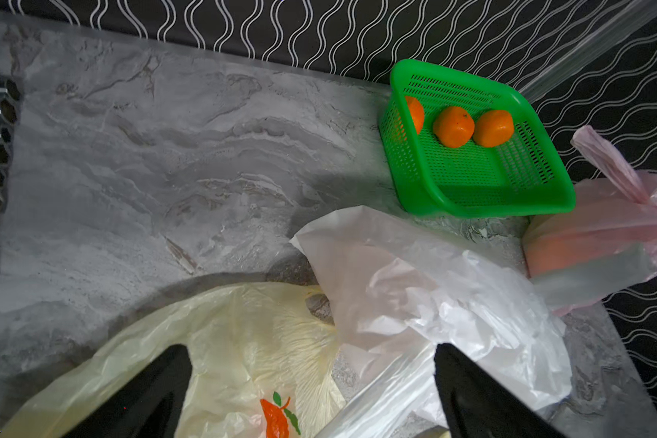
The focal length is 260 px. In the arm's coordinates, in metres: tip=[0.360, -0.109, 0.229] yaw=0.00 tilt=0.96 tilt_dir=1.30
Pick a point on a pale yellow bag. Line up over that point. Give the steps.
Pale yellow bag: at (232, 355)
Spot straight below the gripper: (248, 350)
Error right in the picture ≈ -0.016 m
Error up in the picture ≈ -0.004 m
Picture right, in the arm's axes = (cos(yaw), sin(yaw)) = (cos(0.00), sin(0.00)) = (1.000, 0.000)
Picture up, in the arm's axes = (-sin(yaw), cos(yaw)) = (0.000, 1.000)
Move = error right × picture right + error up × picture up = -0.016 × (1.000, 0.000) + (-0.004) × (0.000, 1.000) = (-0.016, -0.004) m
New position = tip + move = (0.360, -0.109) + (-0.016, -0.004) = (0.344, -0.113) m
Distance to move = √((-0.016)² + (-0.004)²) = 0.016 m
Lined up before the move (within 0.02 m)? 0.016 < 0.02, so yes
